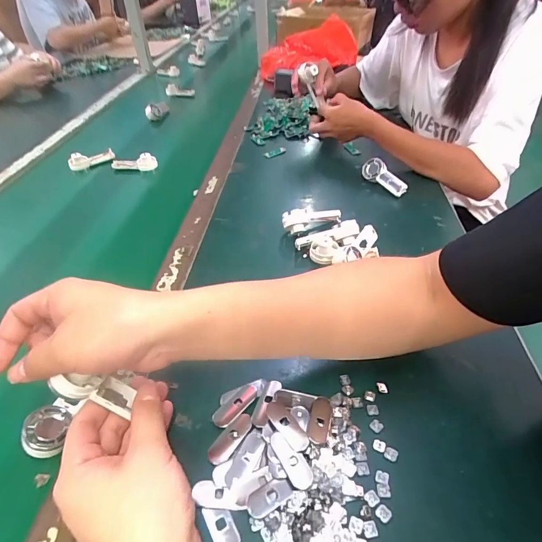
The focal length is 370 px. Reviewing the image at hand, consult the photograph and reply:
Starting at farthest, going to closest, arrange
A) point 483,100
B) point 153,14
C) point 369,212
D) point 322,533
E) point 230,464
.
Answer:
point 153,14 → point 483,100 → point 369,212 → point 230,464 → point 322,533

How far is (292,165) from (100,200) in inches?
14.98

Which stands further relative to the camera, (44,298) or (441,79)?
(441,79)

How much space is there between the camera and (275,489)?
0.985 feet

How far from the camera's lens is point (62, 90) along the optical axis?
1152mm

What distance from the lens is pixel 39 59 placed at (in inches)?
40.00

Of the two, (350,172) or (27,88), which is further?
(27,88)

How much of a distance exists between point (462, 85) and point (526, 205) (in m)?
0.592

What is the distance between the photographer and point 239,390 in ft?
1.218

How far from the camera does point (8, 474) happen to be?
40.1cm

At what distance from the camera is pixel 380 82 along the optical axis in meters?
0.937

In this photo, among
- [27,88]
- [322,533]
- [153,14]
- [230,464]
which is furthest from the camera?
[153,14]

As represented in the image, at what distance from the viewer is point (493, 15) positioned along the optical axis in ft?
2.172

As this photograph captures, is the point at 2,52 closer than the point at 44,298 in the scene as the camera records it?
No

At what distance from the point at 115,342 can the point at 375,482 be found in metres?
0.234

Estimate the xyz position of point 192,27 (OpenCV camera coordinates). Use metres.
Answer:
(-0.317, -0.982, 1.504)

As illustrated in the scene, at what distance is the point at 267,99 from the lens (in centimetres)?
97.1

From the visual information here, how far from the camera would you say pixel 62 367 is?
0.848ft

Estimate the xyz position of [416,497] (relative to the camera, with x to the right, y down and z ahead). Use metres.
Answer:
(0.115, 0.180, 0.296)

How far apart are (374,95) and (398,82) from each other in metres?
0.063

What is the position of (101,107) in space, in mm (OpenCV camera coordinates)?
(-439, -424, 964)

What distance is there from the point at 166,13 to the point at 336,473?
1.755 metres

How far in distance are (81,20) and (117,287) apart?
149.6cm
